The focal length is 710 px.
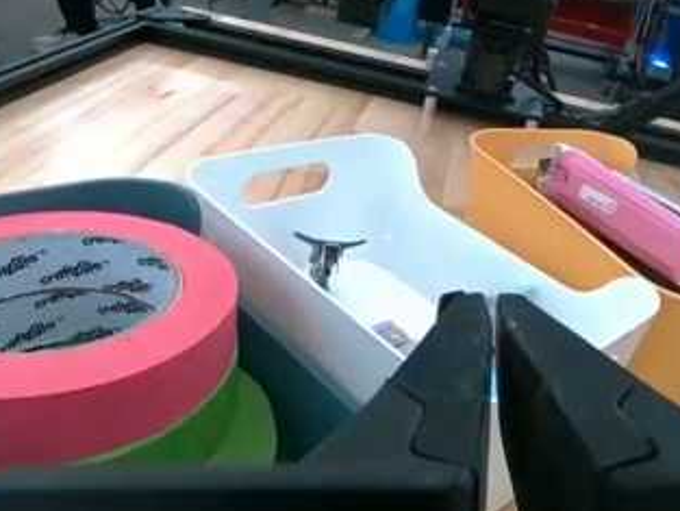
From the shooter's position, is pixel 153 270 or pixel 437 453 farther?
pixel 153 270

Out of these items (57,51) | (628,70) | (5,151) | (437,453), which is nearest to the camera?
(437,453)

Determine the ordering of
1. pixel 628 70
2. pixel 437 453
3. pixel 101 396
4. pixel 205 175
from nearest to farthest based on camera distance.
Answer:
pixel 437 453 → pixel 101 396 → pixel 205 175 → pixel 628 70

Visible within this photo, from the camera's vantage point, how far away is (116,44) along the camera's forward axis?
0.721 metres

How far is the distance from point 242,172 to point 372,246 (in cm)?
11.2

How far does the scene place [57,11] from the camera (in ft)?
12.152

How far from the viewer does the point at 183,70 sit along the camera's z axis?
0.702m

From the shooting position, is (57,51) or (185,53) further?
(185,53)

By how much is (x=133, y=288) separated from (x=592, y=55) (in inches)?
173.15

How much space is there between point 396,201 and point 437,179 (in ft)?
0.549

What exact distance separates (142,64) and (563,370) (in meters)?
0.690

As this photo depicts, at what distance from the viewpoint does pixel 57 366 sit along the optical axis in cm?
20.7

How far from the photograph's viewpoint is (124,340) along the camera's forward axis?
219 mm

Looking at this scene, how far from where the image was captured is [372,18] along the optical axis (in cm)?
332.9

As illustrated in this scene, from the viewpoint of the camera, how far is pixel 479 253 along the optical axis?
1.252ft

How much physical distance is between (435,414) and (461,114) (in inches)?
27.07

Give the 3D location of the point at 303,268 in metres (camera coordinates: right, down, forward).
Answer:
(-0.019, 0.007, 0.401)

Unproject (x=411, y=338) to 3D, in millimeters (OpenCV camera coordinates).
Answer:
(39, 43, 371)

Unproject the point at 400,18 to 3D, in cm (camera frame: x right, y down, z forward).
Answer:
(34.0, -131.1, 380.8)

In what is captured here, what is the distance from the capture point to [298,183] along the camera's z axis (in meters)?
0.477

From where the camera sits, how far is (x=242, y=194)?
35.3cm

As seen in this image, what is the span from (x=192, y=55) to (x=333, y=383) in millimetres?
560

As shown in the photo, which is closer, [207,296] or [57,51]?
[207,296]
